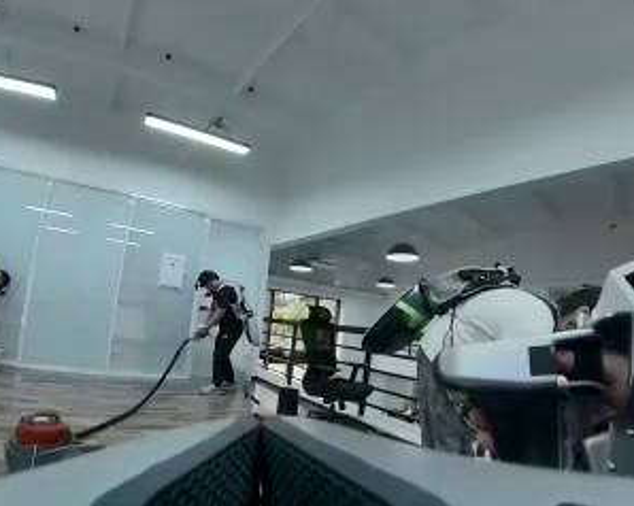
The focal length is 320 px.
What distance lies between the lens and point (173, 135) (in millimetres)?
4263

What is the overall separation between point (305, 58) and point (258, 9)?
79.0cm

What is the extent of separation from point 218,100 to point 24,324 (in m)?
3.694

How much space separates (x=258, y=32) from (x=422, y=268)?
18.690ft

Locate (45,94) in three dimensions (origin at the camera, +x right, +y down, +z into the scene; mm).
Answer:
(-2616, -1617, 2287)

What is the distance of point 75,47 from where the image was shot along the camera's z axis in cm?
257.6

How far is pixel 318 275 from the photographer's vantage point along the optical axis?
670.3 centimetres

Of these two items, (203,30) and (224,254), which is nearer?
(203,30)

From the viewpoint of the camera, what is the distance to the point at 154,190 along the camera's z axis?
404.5 centimetres

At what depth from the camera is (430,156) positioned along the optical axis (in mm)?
3025

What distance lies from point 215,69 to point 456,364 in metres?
4.111

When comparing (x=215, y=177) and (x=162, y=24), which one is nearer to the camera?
(x=162, y=24)

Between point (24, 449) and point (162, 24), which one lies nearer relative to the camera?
point (24, 449)

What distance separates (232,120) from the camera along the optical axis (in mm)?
4179

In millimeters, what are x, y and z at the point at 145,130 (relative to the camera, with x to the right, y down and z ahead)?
(-2409, -1792, 4012)

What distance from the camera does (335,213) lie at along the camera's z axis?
4047mm

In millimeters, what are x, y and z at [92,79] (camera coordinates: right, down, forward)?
(-2808, -2292, 3203)

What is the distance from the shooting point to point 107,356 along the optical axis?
11.269ft

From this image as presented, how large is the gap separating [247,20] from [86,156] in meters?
2.718

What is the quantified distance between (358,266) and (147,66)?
18.085 ft

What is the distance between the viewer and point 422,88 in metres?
3.176

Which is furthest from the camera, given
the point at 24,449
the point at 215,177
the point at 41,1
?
the point at 215,177

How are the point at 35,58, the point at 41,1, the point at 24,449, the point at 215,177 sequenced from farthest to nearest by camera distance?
the point at 215,177 > the point at 35,58 > the point at 41,1 > the point at 24,449
